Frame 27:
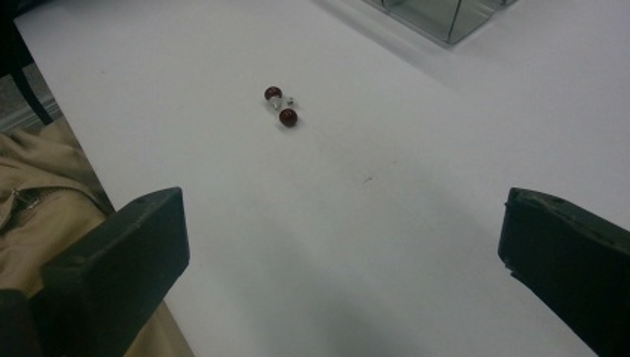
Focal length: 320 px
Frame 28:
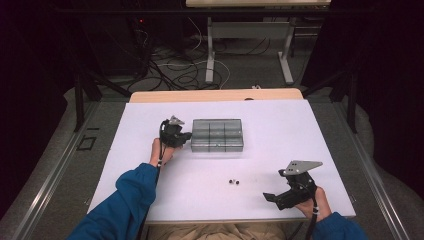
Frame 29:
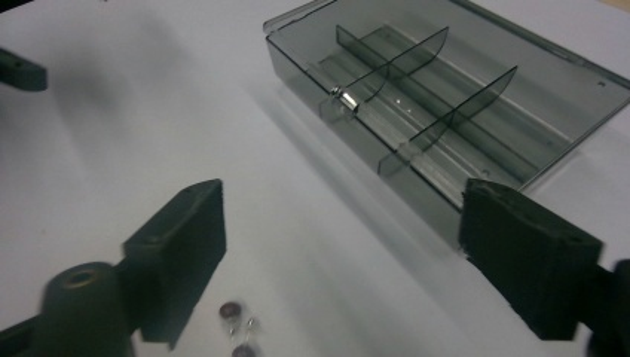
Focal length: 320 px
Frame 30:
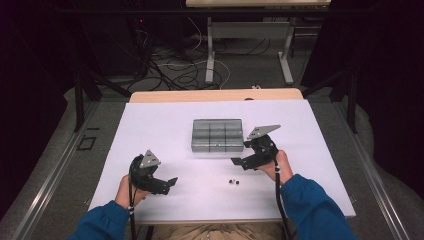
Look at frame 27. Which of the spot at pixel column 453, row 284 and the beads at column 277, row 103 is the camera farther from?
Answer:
beads at column 277, row 103
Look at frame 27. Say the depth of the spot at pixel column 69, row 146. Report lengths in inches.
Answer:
8.6
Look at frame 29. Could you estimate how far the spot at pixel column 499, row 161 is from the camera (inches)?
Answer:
8.1
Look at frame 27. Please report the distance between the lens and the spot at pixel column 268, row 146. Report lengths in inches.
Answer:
7.8
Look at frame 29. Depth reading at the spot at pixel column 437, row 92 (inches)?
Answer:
9.5
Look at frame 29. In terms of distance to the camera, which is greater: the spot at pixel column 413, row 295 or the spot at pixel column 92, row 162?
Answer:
spot at pixel column 92, row 162
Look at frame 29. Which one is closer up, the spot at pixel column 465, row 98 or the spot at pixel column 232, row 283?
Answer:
spot at pixel column 232, row 283
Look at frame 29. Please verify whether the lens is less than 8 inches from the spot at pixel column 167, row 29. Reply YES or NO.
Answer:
NO
